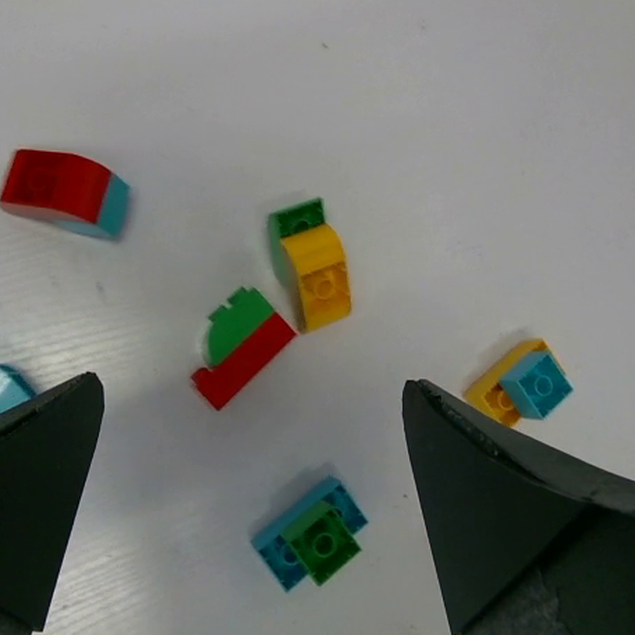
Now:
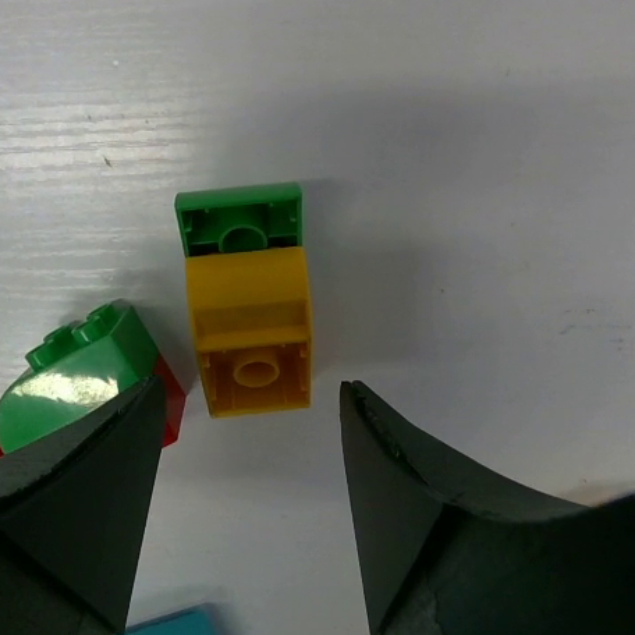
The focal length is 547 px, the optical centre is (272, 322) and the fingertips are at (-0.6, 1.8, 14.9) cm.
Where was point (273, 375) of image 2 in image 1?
[332, 289]
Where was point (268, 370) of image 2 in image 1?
[329, 286]
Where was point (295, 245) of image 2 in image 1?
[323, 224]
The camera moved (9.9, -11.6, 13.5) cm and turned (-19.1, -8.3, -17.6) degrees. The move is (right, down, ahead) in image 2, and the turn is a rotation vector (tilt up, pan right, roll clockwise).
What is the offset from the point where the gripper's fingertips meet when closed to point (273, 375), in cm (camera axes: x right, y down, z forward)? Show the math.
Same point in image 1: (332, 289)
Lens distortion: small
With the camera's turn undone = (332, 289) rotated by (19.1, 8.3, 17.6) degrees = (459, 130)
Shift in y = 130 − 375 = -245 px
Pixels from centre = 130 − 322 = -192 px
Depth = (focal length × move down − pixels from centre × move ahead) ÷ shift = (547 × (-11.6) − (-192) × 13.5) ÷ (-245) = (-6345.2 − (-2592)) ÷ (-245) = -3753.2 ÷ (-245) = 15.3 cm
Right of the camera = (x − centre x) × depth ÷ focal length = (273 − 272) × 15.3 ÷ 547 = 0.0 cm
Down from the camera = (y − centre y) × depth ÷ focal length = (375 − 322) × 15.3 ÷ 547 = 1.5 cm
Offset = (right, down, depth) − fingertips = (0.0, 1.5, 15.3) − (-0.6, 1.8, 14.9) = (0.6, -0.3, 0.4) cm
Between the fingers? yes
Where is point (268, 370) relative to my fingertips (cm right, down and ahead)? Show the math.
Same point in image 1: (329, 286)
Lens distortion: small
With the camera's turn undone = (329, 286) rotated by (19.1, 8.3, 17.6) degrees = (457, 125)
Shift in y = 125 − 370 = -245 px
Pixels from centre = 125 − 322 = -197 px
Depth = (focal length × move down − pixels from centre × move ahead) ÷ shift = (547 × (-11.6) − (-197) × 13.5) ÷ (-245) = (-6345.2 − (-2659.5)) ÷ (-245) = -3685.7 ÷ (-245) = 15.0 cm
Right of the camera = (x − centre x) × depth ÷ focal length = (268 − 272) × 15.0 ÷ 547 = -0.1 cm
Down from the camera = (y − centre y) × depth ÷ focal length = (370 − 322) × 15.0 ÷ 547 = 1.3 cm
Offset = (right, down, depth) − fingertips = (-0.1, 1.3, 15.0) − (-0.6, 1.8, 14.9) = (0.5, -0.5, 0.1) cm
Between the fingers? yes
